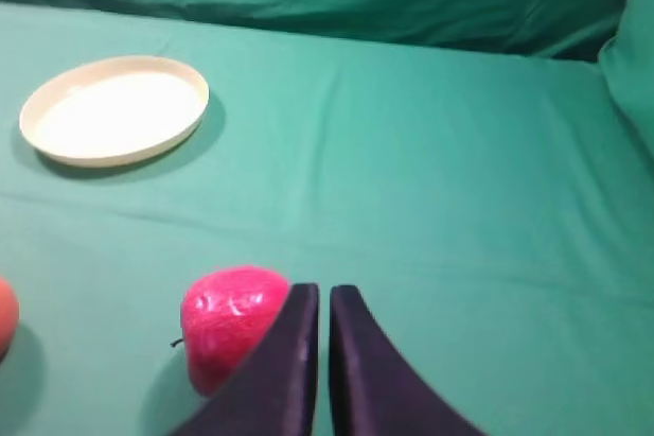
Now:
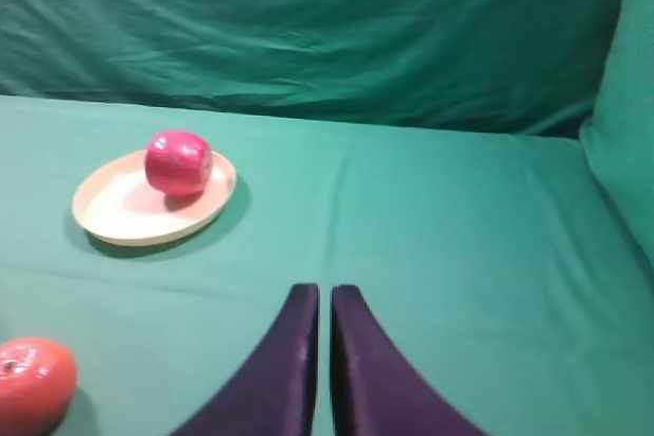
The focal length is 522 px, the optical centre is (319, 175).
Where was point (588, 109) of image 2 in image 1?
[611, 29]
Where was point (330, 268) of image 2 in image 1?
[315, 200]
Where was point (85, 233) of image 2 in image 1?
[35, 152]
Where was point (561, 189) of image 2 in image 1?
[575, 116]
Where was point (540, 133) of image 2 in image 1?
[554, 55]
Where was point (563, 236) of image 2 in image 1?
[577, 167]
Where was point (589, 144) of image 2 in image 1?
[611, 69]
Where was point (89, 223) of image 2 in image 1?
[40, 141]
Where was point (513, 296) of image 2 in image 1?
[520, 232]
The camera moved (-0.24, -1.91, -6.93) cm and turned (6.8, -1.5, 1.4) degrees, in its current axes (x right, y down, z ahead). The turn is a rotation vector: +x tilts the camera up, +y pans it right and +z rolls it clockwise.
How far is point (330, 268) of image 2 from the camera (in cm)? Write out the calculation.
Same point in image 1: (315, 200)
Lens distortion: small
With the camera's turn undone = (315, 200) rotated by (-6.8, 1.5, -1.4) degrees = (330, 263)
Disparity in y = 263 - 268 = -5 px, too small to triangulate
Depth by eye ~ 52.7 cm
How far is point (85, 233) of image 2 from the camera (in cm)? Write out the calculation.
Same point in image 1: (35, 152)
Lens distortion: small
With the camera's turn undone = (35, 152) rotated by (-6.8, 1.5, -1.4) degrees = (52, 221)
Disparity in x = 52 - 85 = -33 px
Pixels from centre = 52 - 319 = -267 px
Depth = (focal length * move right - pixels from centre * move ahead) / disparity = (522 * (-0.24) - (-267) * (-6.93)) / (-33) = (-125.28 - 1850.31) / (-33) = -1975.59 / (-33) = 59.9 cm
